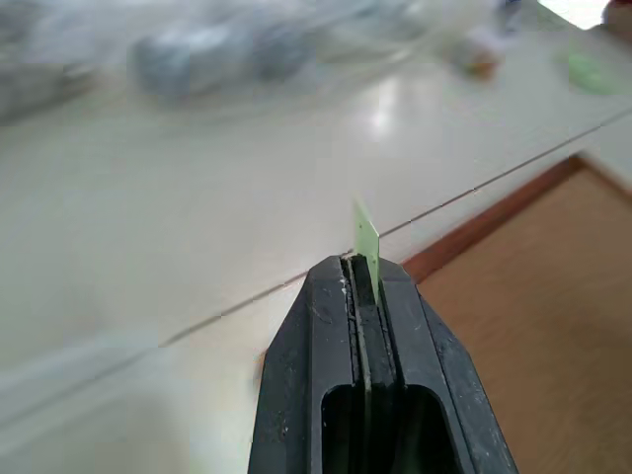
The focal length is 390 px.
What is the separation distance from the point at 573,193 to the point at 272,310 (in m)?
0.283

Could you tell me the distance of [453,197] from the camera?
1.026 feet

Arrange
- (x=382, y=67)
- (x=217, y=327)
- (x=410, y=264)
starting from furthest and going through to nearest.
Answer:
1. (x=382, y=67)
2. (x=410, y=264)
3. (x=217, y=327)

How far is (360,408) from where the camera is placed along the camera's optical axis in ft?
0.197

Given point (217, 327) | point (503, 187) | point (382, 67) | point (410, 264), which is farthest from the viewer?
point (382, 67)

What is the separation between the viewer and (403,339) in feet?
0.215

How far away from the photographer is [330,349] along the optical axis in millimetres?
63

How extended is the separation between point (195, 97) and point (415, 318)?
31.9 centimetres

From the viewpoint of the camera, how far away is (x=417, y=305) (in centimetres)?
7.4

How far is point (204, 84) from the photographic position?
333mm

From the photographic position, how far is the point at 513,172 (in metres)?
0.339

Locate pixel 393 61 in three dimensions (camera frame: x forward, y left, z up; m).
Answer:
(0.415, -0.083, 0.192)

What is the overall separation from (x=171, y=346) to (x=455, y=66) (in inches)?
16.04

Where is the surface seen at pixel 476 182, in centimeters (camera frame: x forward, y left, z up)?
(32.8, -13.6, 4.9)

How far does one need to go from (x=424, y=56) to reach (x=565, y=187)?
0.209 metres

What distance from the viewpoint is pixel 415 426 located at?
0.199 ft

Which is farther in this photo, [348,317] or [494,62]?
[494,62]

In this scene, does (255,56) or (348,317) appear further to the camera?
(255,56)

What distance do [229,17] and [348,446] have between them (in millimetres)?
370

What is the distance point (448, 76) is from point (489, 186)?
161mm

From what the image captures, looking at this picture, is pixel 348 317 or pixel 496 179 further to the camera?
pixel 496 179

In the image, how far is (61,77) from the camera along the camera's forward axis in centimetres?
31.6

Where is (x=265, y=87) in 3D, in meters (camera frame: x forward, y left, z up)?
(0.349, 0.046, 0.138)
